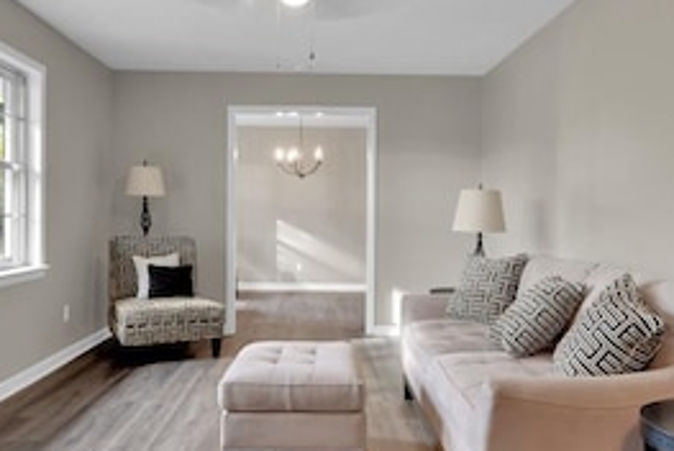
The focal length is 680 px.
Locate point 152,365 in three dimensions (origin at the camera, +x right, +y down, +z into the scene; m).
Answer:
(-1.41, 1.06, 5.21)

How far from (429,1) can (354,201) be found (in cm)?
599

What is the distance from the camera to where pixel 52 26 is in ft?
16.0

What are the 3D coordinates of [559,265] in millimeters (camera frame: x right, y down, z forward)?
(1248, 218, 3795)

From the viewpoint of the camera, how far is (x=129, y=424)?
3798 mm

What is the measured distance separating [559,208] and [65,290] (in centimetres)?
374

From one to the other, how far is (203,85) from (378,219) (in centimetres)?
208

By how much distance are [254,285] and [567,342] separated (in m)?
7.89

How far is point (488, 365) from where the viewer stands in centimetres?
305

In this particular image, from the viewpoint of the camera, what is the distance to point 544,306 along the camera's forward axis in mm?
3210

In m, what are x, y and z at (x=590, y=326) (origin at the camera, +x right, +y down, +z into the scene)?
(0.95, 0.38, 2.55)

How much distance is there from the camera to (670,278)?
122 inches

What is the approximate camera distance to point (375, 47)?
17.7 feet

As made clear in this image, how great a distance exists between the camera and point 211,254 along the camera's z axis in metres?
6.44

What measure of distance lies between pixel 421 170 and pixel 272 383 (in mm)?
4012

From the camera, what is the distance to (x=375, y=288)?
651cm

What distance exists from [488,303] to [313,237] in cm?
625

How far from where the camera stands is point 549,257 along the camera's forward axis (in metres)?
4.35
